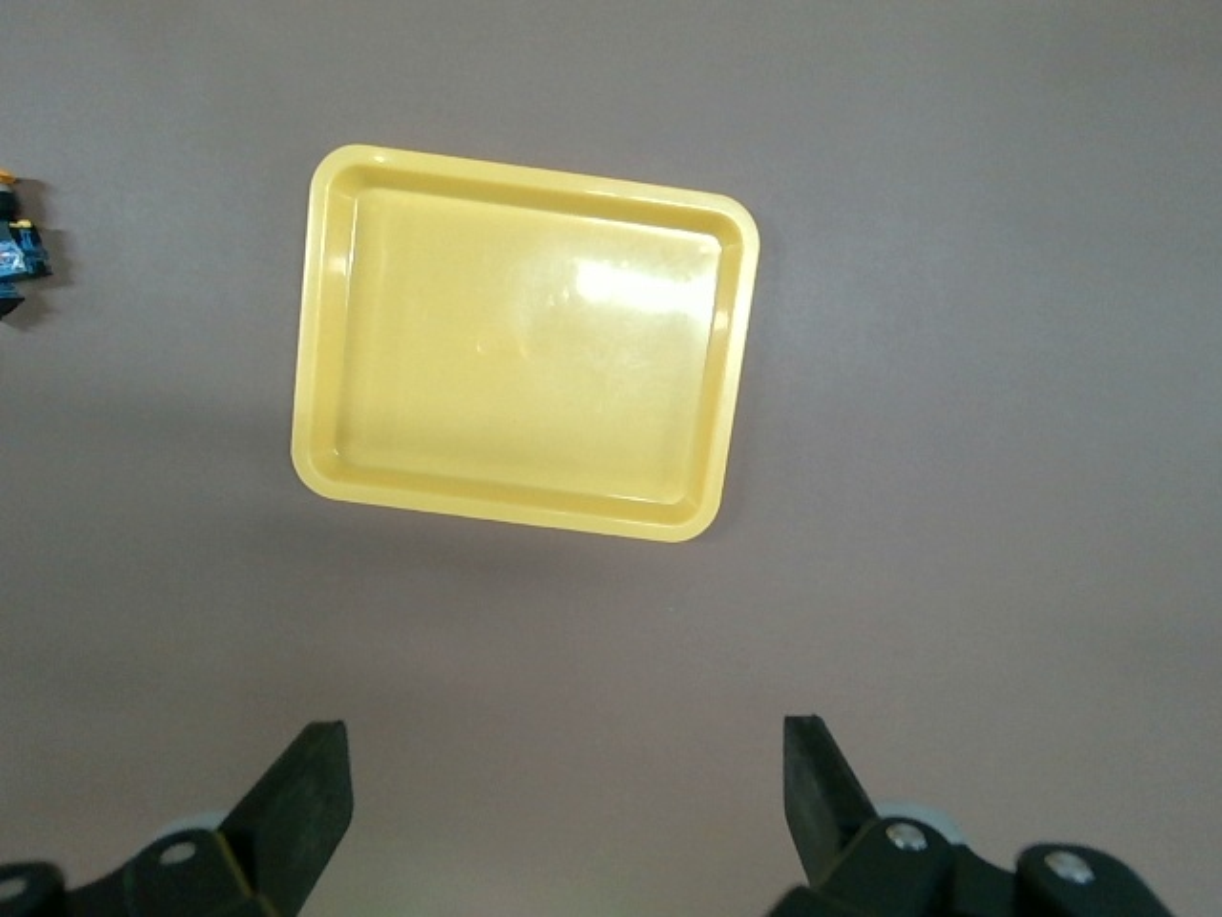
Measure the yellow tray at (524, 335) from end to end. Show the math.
Physical size ≈ 32.9 cm
Edge pixels: (302, 316), (737, 374)
Size in pixels = √((737 - 302)² + (374 - 316)²) = 439 px
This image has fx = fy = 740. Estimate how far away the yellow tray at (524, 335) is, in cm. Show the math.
Distance from the camera = focal length · physical size / size in pixels = 740 · 32.9 / 439 = 55.5 cm
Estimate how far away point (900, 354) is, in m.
0.58
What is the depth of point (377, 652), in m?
0.62
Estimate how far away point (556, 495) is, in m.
0.59
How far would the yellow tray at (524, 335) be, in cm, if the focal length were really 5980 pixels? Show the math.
Distance from the camera = focal length · physical size / size in pixels = 5980 · 32.9 / 439 = 448.2 cm
